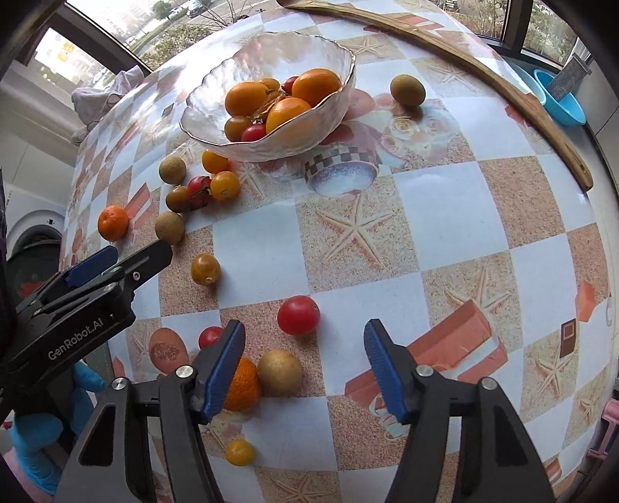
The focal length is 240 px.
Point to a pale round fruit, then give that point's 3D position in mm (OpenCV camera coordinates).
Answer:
[278,372], at (-13, 57, 116)

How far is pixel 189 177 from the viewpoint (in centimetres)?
18.6

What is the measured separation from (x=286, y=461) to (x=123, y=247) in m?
0.254

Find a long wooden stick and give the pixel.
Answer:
(503, 85)

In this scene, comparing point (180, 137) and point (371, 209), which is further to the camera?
point (180, 137)

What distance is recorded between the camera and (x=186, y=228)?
0.580 ft

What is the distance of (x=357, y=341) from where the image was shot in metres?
0.128

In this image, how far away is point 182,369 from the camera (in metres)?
0.071

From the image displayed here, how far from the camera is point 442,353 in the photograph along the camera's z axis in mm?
113

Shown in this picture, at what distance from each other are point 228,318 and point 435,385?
13.2 centimetres

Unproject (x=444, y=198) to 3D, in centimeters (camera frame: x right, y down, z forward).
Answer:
(8.7, -4.1, 12.5)

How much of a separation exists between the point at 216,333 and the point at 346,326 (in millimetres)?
80

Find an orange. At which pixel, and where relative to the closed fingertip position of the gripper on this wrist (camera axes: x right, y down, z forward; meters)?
(241,385), offset (-0.035, 0.030, -0.014)

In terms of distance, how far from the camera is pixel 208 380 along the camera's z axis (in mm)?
69

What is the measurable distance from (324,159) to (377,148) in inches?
1.47

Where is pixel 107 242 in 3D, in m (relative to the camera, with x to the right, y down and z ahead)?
(-0.243, -0.027, 0.219)

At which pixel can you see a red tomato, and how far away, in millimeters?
[298, 313], 121 millimeters

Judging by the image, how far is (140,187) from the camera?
211mm

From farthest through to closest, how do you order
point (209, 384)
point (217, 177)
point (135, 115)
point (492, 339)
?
point (135, 115), point (217, 177), point (492, 339), point (209, 384)

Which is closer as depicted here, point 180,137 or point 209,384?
point 209,384

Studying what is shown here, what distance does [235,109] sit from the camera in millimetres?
150
